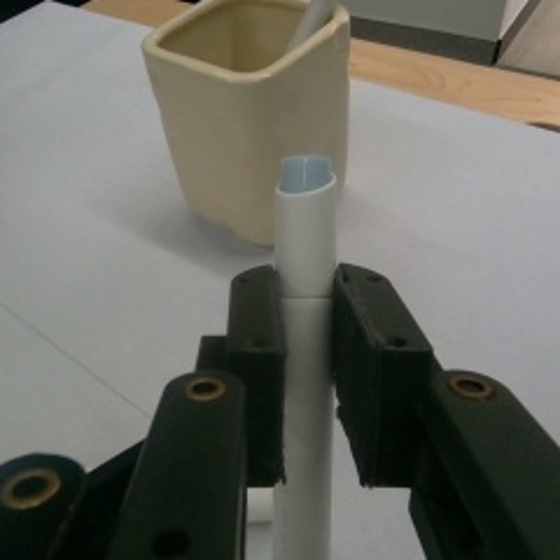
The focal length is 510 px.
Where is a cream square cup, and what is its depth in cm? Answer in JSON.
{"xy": [253, 99], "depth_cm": 21.2}
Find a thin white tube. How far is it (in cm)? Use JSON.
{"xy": [306, 190], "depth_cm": 9.3}
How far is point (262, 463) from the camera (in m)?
0.075
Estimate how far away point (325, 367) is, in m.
0.094
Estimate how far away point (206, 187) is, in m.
0.276
